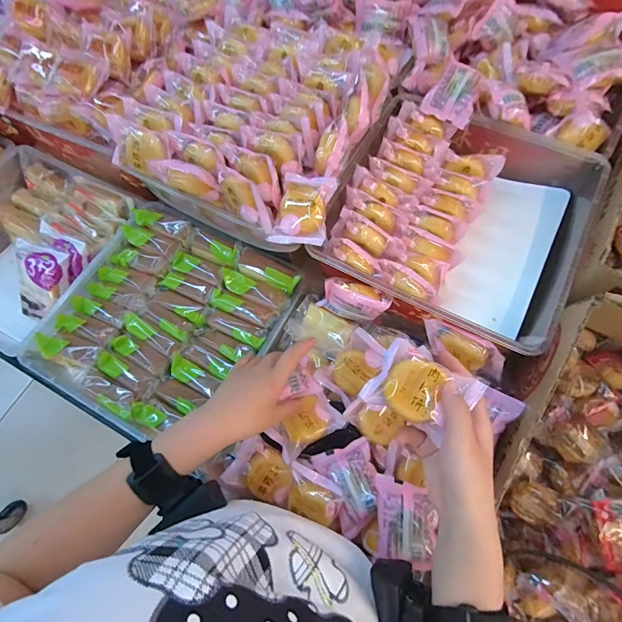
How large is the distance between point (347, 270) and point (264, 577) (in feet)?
1.044

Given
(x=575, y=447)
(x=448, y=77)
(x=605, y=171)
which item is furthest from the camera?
(x=448, y=77)

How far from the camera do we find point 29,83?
1.819ft

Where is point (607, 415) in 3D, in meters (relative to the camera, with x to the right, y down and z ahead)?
(0.347, 0.122, 0.452)

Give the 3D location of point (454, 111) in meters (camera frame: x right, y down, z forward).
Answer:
(0.197, -0.275, 0.530)

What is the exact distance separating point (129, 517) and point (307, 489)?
179 mm

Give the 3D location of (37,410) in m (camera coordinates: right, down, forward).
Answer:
(-0.980, 0.357, 1.382)

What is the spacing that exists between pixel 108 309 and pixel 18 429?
1.140 m

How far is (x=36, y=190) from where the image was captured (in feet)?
2.190

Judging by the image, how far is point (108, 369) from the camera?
1.729 ft

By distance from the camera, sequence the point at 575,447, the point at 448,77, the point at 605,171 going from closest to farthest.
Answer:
the point at 575,447
the point at 605,171
the point at 448,77

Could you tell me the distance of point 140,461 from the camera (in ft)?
1.173

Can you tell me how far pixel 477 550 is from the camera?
0.297m

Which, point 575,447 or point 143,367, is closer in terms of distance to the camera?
point 575,447

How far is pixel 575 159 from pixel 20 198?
0.881 metres

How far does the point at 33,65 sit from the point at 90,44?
0.299 ft

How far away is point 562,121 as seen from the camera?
0.515m

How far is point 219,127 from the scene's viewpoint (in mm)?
504

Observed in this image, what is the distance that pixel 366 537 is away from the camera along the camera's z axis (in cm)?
43.8

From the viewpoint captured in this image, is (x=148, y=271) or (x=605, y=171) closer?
(x=605, y=171)

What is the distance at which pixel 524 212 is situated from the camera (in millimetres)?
536

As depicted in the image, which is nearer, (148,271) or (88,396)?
(88,396)

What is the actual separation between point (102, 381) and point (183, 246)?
220mm
